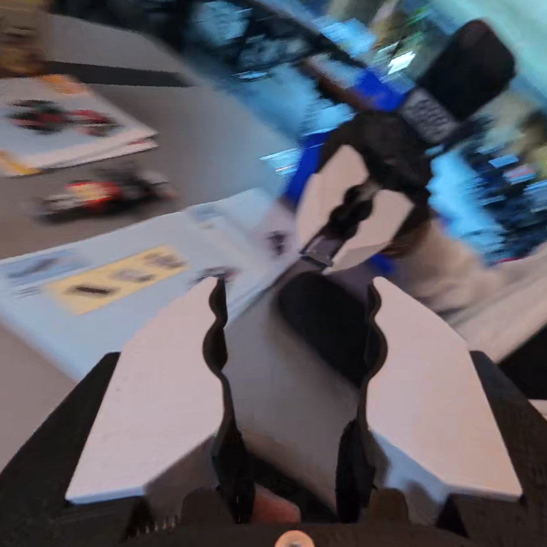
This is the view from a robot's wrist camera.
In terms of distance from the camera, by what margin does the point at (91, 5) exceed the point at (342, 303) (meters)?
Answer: 2.32
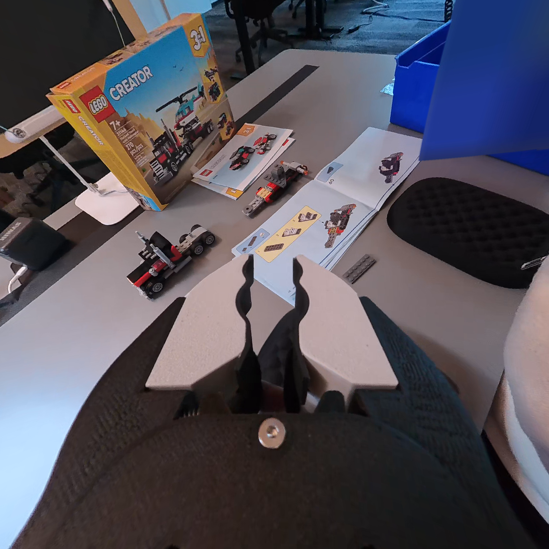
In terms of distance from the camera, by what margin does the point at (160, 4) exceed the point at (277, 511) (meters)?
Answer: 3.45
